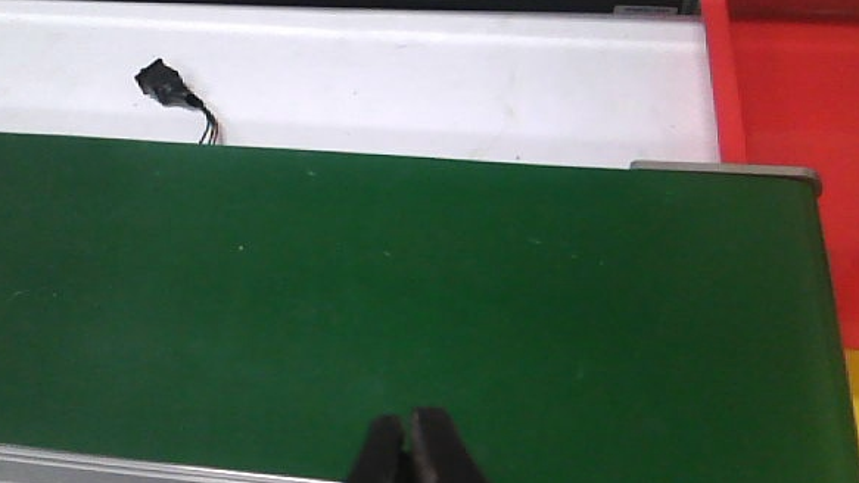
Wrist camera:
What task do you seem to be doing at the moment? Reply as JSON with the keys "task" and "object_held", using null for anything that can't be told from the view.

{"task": null, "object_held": null}

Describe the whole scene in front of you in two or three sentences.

A wide, flat green surface that looks like a conveyor belt fills most of the view, with a few pale specks on it and metal edging along the near side. Behind it is a white surface with a small black connector-like piece and thin dark wires, and on the right there are bright red parts with a bit of yellow. The dark, blurry tips of the gripper show at the bottom.

How far is the spot at column 796, row 55 from where the fingertips are?

41.6 cm.

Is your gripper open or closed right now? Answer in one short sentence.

It looks closed or nearly closed, with the dark, blurry tips close together.

